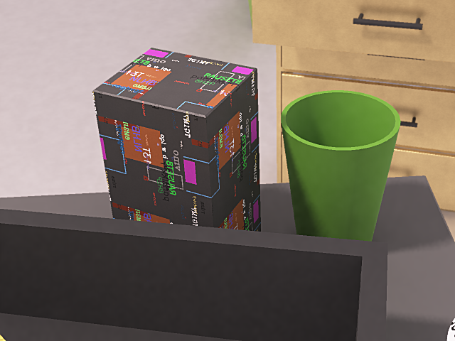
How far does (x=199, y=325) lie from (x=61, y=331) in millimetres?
83

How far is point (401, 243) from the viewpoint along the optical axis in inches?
19.57

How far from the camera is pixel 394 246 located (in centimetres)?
49.4

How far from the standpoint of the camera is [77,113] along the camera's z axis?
2.335 m

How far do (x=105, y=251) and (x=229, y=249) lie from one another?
0.070m

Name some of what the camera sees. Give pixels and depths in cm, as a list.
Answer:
- box (182, 141): 40.2 cm

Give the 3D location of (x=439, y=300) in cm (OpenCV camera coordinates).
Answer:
(12.9, 7.9, 45.2)

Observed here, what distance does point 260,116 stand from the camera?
89.41 inches

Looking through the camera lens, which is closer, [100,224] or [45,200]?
[100,224]

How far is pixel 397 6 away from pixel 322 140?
36.52 inches

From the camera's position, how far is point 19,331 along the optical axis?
0.441 meters

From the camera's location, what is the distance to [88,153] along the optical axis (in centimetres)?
213.8

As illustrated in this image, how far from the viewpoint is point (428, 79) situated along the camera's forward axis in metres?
1.654

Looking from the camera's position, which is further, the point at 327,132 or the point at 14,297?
the point at 327,132

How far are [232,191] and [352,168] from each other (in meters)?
0.072

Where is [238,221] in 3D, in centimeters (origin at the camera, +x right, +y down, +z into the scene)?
(0.7, 3.1, 45.7)

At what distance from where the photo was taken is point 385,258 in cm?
37.3

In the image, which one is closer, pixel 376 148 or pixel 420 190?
pixel 376 148
